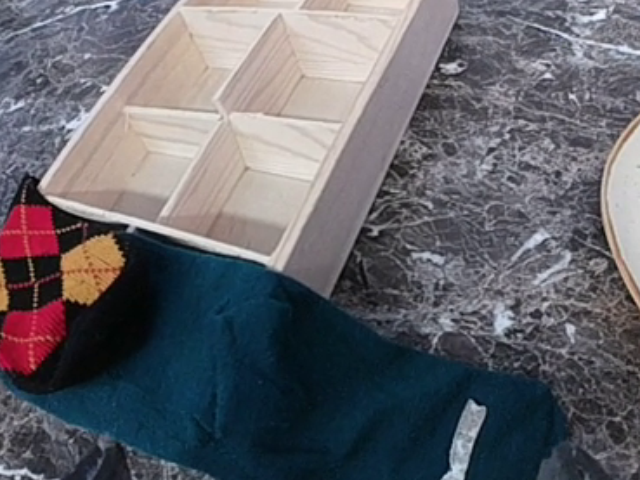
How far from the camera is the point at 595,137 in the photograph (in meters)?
0.290

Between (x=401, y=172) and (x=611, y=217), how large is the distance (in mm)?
112

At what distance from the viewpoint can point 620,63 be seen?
0.313 m

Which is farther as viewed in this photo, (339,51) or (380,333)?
(339,51)

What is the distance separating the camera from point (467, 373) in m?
0.236

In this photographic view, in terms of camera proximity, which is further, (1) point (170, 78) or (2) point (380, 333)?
(1) point (170, 78)

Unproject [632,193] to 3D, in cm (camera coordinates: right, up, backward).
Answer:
(14.3, 2.3, -24.7)

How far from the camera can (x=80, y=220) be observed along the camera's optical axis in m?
0.277

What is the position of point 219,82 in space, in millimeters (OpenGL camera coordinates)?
(-66, 104, -378)

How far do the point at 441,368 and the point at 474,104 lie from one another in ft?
0.519

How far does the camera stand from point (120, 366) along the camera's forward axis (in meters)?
0.218

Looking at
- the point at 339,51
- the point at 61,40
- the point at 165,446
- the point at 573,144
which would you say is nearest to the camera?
the point at 165,446

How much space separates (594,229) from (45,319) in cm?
25.0

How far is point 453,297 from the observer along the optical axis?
0.862ft

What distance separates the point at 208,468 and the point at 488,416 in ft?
0.362

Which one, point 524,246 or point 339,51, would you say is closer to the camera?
point 524,246

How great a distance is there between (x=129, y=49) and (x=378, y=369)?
1.121ft

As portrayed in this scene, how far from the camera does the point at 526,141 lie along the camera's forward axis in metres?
0.299

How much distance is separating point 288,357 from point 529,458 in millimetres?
102

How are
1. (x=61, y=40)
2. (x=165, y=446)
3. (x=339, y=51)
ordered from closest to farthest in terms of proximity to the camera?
(x=165, y=446) < (x=339, y=51) < (x=61, y=40)

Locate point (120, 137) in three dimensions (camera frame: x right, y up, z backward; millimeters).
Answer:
(-117, 61, -335)

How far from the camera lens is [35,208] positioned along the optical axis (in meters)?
0.285

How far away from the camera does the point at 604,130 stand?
0.291 metres
